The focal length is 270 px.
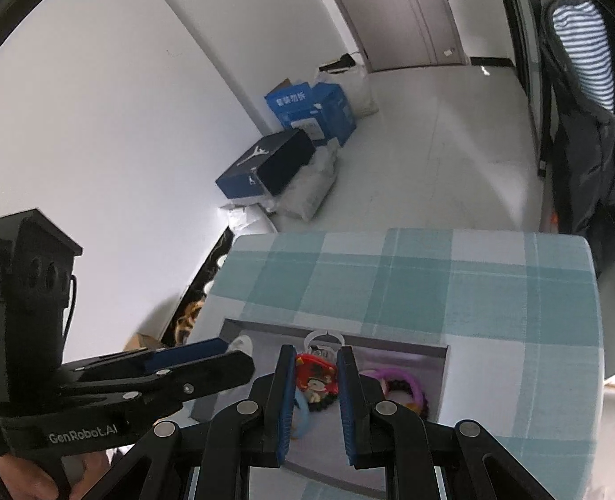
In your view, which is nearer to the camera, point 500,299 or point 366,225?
point 500,299

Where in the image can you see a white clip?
[321,353]

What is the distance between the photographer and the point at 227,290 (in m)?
0.34

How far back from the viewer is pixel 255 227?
105.1 cm

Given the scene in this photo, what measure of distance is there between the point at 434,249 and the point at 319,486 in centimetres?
23.8

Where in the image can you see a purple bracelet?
(401,382)

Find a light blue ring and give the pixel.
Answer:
(304,412)

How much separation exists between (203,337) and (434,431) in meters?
0.31

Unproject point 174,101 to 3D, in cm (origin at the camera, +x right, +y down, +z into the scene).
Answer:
(-52.1, -59.9, 87.4)

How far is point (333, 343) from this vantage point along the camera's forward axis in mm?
133

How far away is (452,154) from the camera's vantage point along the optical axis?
0.96 m

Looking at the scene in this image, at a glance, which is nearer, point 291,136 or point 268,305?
point 268,305

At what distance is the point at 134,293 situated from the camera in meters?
0.84

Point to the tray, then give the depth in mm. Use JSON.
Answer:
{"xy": [446, 370], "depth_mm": 127}

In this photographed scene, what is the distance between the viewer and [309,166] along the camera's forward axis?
1.06 metres

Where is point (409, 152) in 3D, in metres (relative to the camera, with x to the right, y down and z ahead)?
(0.428, -0.429, 1.072)

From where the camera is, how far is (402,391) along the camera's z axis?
0.18 m

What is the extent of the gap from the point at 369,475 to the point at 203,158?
1.14 m

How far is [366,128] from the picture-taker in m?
1.34

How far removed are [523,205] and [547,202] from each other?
0.295ft

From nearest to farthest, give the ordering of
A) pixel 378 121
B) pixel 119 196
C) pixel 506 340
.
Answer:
pixel 506 340 → pixel 119 196 → pixel 378 121
